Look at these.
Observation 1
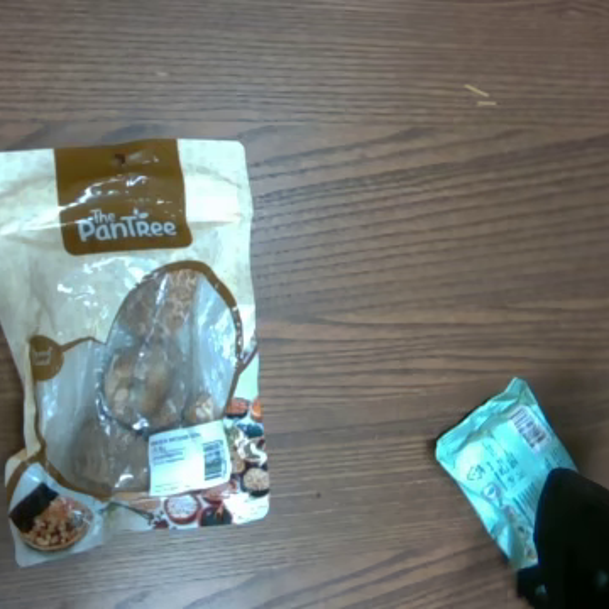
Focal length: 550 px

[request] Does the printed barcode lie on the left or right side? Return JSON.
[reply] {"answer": "right"}
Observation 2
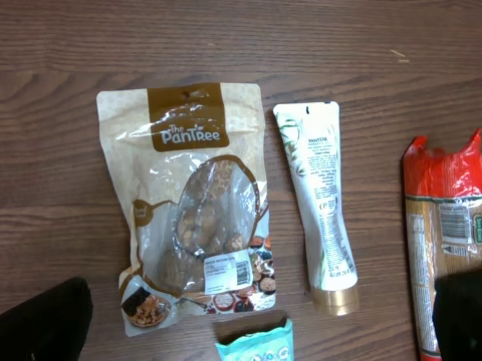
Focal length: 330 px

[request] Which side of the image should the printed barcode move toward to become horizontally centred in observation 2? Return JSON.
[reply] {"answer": "left"}
